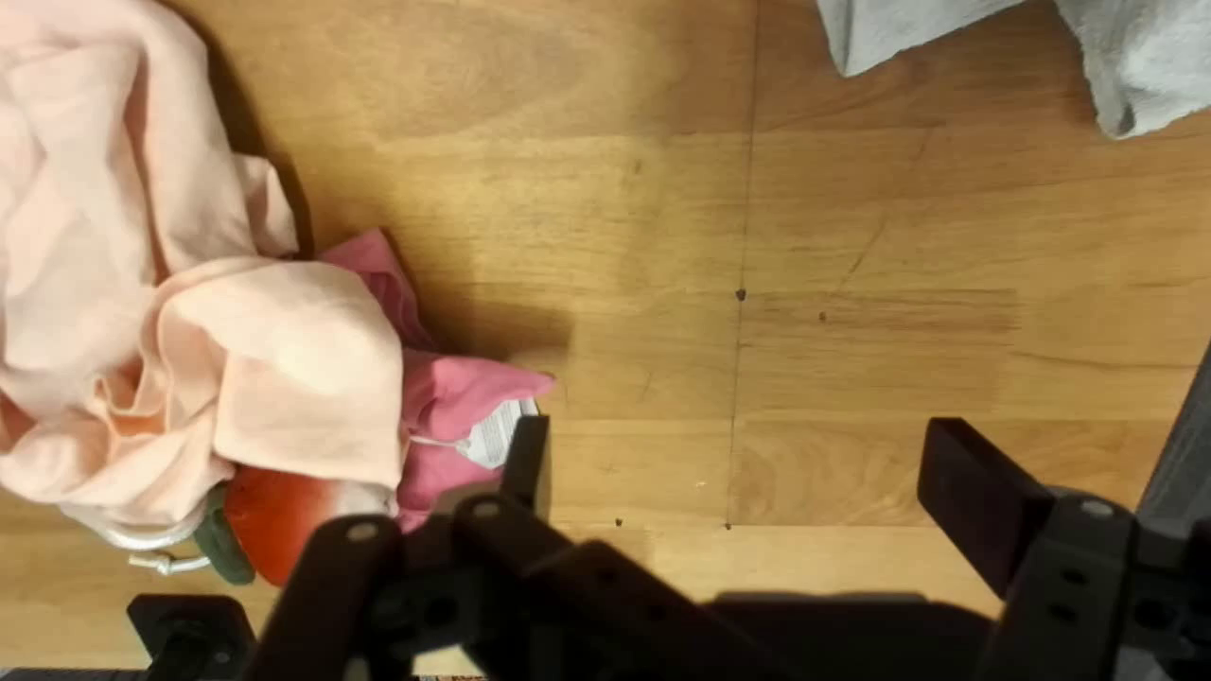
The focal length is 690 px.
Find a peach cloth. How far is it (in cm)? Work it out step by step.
Location: (200, 356)
Edge pixels: (201, 43), (201, 498)
Apparent span = 498 - 43 = 455 px
Actual span: about 18.7 cm
Distance from the camera = focal length * actual span / apparent span = 690 * 18.7 / 455 = 28.4 cm
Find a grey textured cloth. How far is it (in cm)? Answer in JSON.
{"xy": [1146, 36], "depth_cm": 23.5}
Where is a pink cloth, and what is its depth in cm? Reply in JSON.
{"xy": [456, 386], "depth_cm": 31.4}
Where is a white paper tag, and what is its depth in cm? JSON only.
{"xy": [489, 438], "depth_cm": 34.5}
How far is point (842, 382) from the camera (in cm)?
36.2
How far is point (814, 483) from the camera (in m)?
0.396
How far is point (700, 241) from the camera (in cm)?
32.8
